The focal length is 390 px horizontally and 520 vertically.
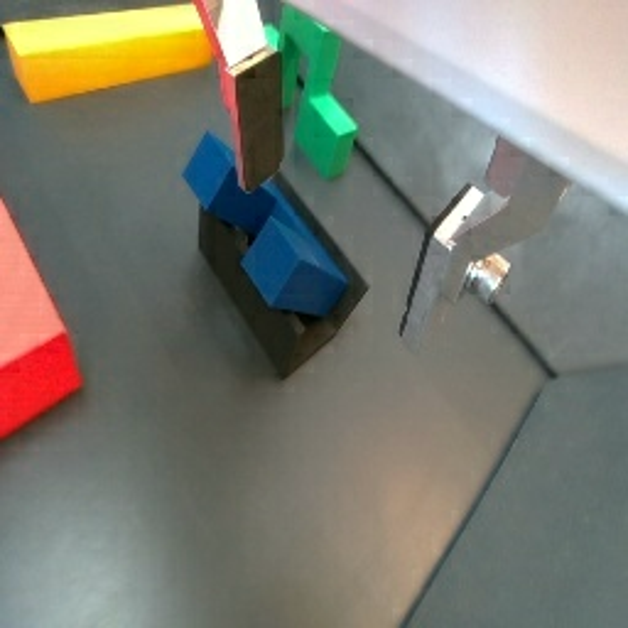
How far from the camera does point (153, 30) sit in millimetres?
399

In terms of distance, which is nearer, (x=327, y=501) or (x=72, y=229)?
(x=327, y=501)

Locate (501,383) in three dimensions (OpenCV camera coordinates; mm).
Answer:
(183, 47, 358)

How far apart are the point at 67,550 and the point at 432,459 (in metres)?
0.249

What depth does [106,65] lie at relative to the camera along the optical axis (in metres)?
0.382

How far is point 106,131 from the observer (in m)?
0.367

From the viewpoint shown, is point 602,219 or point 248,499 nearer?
point 248,499

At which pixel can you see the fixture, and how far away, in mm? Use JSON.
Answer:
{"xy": [300, 332], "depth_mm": 261}

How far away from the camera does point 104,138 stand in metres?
0.361

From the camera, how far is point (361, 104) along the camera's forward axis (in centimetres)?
46.5

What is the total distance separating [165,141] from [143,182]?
5.2cm

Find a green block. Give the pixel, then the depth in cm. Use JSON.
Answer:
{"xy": [315, 104], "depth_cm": 40.5}

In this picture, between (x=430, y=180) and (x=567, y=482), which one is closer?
(x=567, y=482)

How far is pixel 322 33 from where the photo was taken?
367 mm

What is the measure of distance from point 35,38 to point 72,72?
3.2cm

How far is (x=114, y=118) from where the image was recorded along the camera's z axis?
377 mm

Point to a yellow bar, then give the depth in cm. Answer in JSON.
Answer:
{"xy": [111, 50], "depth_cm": 37.8}

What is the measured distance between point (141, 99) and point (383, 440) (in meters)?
0.354

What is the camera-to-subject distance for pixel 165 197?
349mm

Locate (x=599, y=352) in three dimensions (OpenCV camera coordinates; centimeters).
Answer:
(28.1, 2.5, 36.5)
